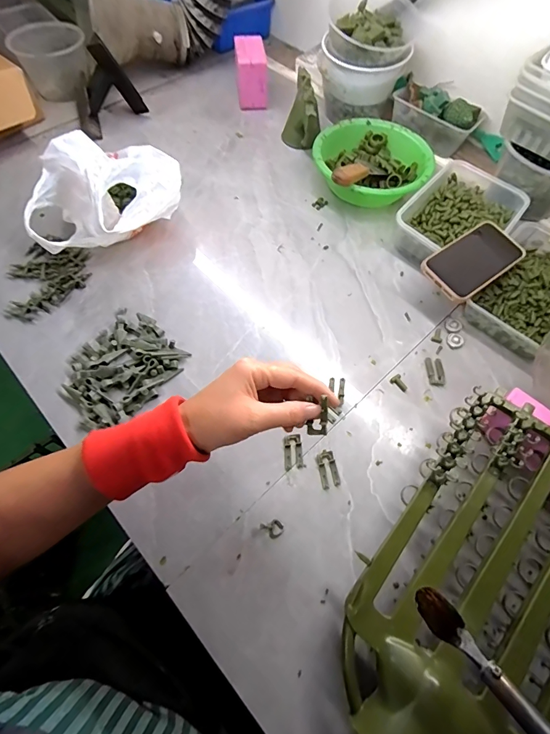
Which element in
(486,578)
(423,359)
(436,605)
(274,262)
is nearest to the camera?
(436,605)

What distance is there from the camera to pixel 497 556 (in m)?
0.345

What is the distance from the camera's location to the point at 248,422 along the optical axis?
0.308m

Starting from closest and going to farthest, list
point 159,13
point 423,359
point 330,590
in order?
point 330,590
point 423,359
point 159,13

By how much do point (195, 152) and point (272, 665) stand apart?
811 mm

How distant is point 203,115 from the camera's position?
795mm

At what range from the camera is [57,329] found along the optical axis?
52.2 centimetres

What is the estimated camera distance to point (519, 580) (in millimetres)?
357

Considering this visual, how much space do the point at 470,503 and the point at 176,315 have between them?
433 millimetres

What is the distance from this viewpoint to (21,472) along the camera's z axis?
1.043 ft

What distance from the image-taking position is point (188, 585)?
37.8 centimetres

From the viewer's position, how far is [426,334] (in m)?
0.534

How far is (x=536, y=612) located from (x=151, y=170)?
68.6cm

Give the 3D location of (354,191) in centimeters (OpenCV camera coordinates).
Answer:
(12.9, -28.2, 59.4)

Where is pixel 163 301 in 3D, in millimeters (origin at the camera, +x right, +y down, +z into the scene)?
(-166, -98, 552)

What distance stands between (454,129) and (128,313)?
0.673m

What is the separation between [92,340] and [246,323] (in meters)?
0.212

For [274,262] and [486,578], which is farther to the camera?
[274,262]

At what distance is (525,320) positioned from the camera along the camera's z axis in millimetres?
534

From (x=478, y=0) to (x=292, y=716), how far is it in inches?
42.92

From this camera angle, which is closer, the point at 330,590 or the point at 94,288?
the point at 330,590

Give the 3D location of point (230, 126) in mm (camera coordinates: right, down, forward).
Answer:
(-93, -499, 765)

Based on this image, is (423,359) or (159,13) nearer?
(423,359)
